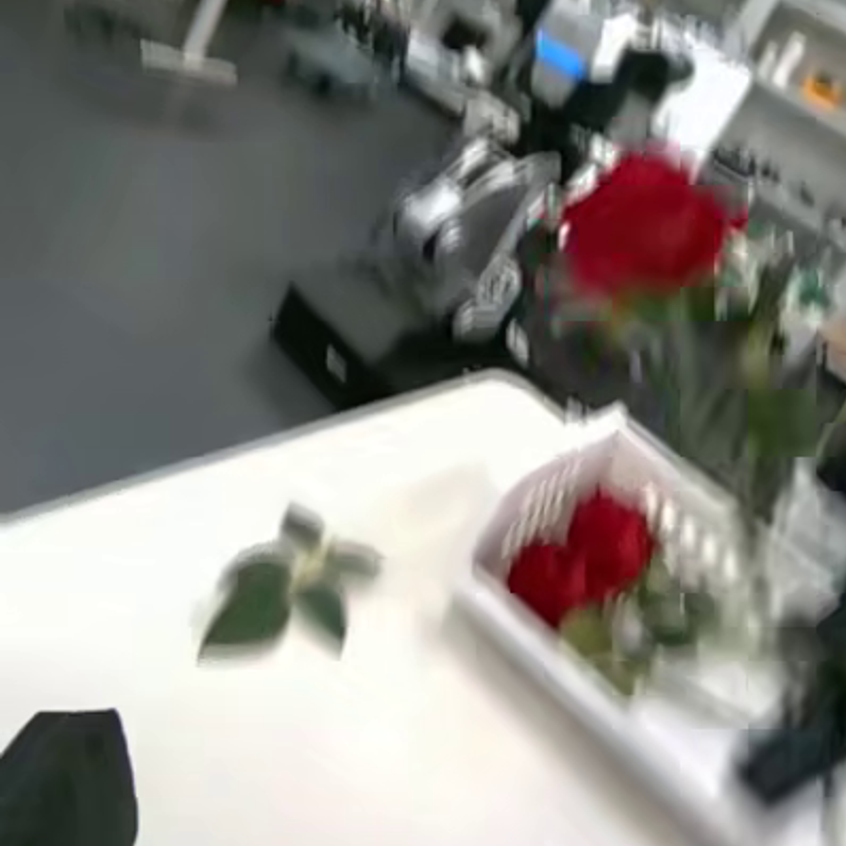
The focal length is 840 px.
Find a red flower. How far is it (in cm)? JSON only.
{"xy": [615, 545], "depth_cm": 70.7}
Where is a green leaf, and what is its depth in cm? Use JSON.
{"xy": [256, 602], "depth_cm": 57.0}
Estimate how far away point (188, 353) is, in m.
2.28
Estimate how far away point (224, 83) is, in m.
4.63
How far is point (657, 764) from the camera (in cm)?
60.3
